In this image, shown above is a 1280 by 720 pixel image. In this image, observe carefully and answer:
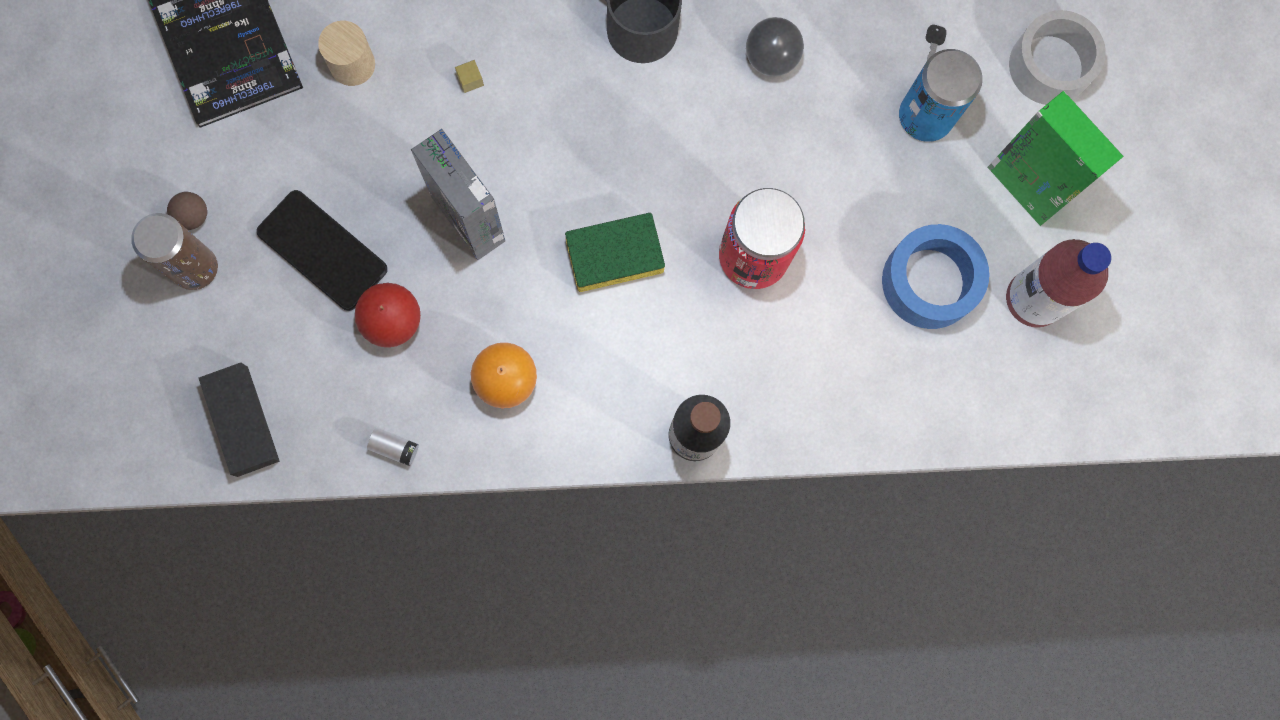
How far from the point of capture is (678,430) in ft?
4.447

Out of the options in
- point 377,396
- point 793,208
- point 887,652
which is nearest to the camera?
point 793,208

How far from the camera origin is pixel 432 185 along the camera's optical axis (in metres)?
1.389

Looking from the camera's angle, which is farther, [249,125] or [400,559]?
[400,559]

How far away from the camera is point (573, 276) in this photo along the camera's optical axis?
58.96 inches

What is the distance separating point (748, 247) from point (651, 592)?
3.556ft

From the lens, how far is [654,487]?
234.2cm

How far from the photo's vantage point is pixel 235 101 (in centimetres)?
151.0

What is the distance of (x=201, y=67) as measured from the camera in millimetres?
1516

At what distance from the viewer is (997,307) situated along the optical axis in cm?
150.6

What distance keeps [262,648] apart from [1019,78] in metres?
1.559

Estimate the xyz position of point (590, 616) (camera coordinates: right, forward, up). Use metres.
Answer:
(-0.087, 2.299, -0.449)

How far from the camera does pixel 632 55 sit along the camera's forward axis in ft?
5.007

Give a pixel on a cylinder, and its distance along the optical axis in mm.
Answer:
(347,53), 1471 mm

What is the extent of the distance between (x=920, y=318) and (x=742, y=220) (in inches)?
9.67

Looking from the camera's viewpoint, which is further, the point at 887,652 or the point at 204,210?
the point at 887,652

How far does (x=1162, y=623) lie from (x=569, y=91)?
149.9 centimetres

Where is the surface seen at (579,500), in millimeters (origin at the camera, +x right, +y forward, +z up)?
(-107, 2334, -249)
